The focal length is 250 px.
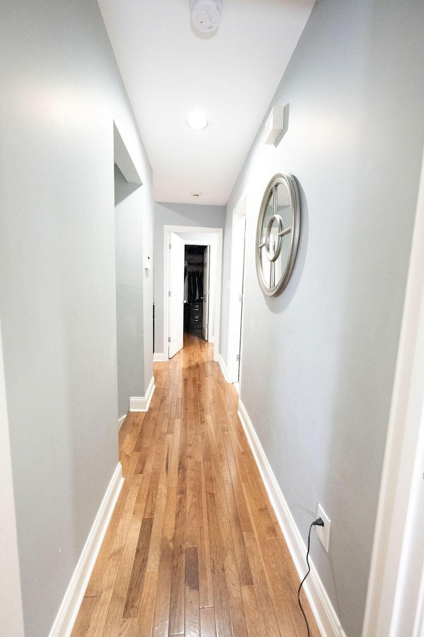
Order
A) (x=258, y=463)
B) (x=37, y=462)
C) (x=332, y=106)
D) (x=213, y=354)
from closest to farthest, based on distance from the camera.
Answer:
(x=37, y=462) → (x=332, y=106) → (x=258, y=463) → (x=213, y=354)

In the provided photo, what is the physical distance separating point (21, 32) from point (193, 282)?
20.2 feet

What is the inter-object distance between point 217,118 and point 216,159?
64cm

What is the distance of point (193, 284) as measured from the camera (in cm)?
675

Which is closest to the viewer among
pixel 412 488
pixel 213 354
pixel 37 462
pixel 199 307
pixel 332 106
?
pixel 412 488

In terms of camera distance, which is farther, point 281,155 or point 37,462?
point 281,155

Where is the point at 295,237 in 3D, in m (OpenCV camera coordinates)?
(0.40, -0.39, 1.20)

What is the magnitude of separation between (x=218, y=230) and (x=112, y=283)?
2.84m

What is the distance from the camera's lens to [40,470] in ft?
2.44

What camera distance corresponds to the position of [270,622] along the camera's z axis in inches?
37.1

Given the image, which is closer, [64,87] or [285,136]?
[64,87]

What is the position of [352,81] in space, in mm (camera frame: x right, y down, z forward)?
(464, -781, 825)

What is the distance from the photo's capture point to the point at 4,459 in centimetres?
57

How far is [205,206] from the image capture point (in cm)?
388

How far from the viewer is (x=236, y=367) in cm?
327

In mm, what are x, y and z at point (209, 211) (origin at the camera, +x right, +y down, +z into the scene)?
(-36, -1665, 3893)

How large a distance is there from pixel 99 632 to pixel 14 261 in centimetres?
130

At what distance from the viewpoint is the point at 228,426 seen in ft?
7.48

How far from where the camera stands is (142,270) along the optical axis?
2299mm

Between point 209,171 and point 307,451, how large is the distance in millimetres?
2831

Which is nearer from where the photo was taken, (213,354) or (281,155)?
(281,155)

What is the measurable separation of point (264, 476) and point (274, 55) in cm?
247

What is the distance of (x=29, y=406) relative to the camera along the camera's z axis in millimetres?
689
